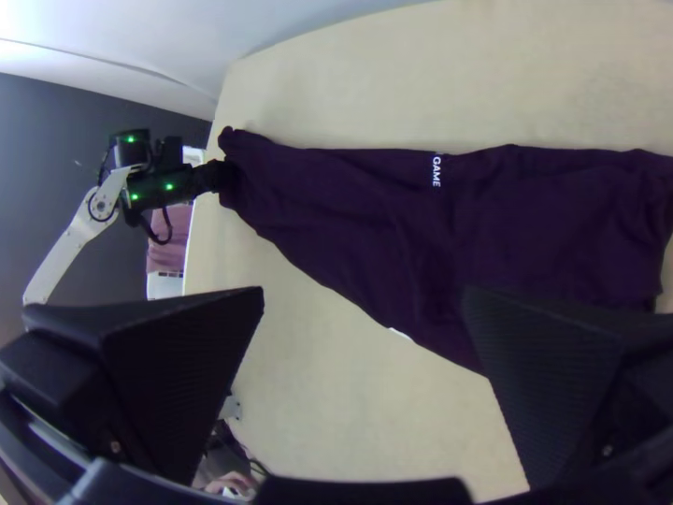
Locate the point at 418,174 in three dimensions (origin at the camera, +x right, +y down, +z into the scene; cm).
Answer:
(7.3, -6.9, 27.5)

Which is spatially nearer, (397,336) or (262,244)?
(397,336)

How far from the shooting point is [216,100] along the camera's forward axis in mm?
1031

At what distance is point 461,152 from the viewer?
0.263 metres

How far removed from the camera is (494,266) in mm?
235

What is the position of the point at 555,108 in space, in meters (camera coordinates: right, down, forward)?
(0.180, -0.115, 0.199)

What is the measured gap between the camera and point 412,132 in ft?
0.983

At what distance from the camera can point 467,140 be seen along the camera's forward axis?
0.849ft

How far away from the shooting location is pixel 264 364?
47.6cm

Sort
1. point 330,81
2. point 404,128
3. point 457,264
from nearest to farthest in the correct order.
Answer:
point 457,264, point 404,128, point 330,81

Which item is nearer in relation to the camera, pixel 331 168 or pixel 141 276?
pixel 331 168

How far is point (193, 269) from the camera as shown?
691mm

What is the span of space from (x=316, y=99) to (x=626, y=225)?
0.393 m

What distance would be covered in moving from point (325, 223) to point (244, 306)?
269 millimetres

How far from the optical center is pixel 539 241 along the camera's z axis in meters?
0.210

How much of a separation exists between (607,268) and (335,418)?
0.342 m

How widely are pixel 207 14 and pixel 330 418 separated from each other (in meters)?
0.677

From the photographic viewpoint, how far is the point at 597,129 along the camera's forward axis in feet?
0.573

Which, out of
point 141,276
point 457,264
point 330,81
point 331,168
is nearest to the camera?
point 457,264

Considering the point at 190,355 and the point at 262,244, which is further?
the point at 262,244

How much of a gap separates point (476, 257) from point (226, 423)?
2.021 ft

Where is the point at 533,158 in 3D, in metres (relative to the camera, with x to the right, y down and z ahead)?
(0.151, -0.069, 0.205)

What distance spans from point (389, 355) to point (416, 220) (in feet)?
0.469
